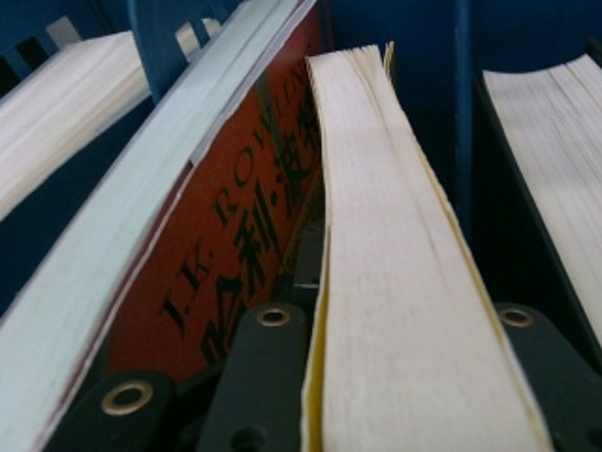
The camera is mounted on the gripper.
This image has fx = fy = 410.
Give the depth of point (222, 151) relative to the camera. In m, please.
0.097
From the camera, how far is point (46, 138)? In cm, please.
11.7
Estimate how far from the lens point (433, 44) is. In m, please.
0.171
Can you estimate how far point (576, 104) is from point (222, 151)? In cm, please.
10.8
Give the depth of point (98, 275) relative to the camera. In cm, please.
6.8
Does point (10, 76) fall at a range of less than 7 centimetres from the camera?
No.
